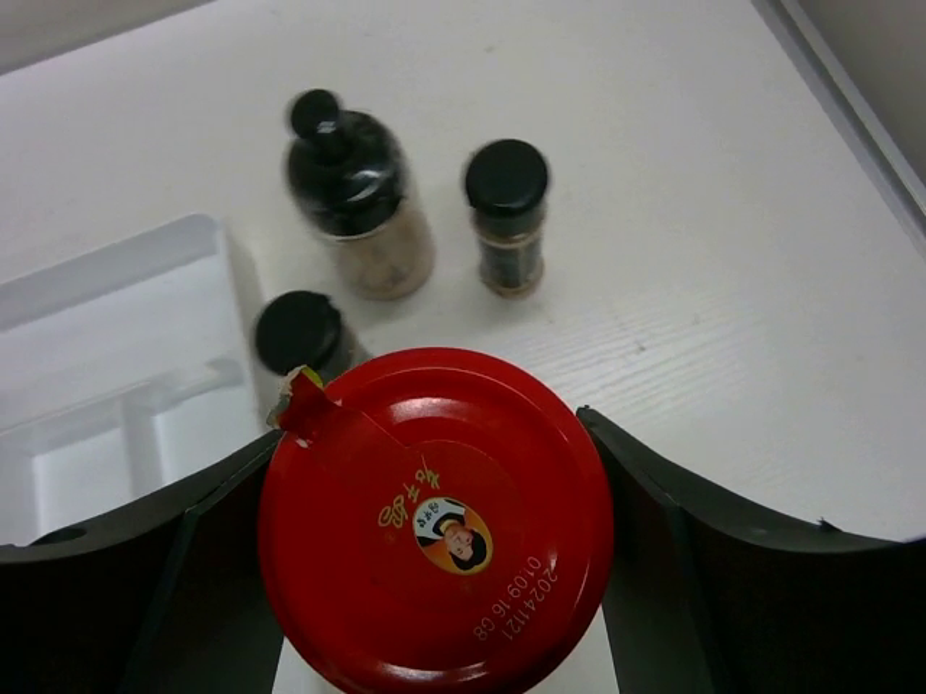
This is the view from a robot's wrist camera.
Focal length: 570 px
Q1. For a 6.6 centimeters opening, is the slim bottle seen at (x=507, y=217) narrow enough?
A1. Yes

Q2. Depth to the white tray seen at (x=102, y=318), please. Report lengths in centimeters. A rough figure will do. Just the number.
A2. 38

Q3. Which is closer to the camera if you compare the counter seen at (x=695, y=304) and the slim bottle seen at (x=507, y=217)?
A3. slim bottle

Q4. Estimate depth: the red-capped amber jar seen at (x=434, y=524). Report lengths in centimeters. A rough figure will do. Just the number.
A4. 10

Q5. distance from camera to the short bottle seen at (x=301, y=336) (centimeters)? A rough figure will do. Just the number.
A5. 25

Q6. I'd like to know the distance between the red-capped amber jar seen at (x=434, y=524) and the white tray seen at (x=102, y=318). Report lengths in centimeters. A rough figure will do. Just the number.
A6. 37

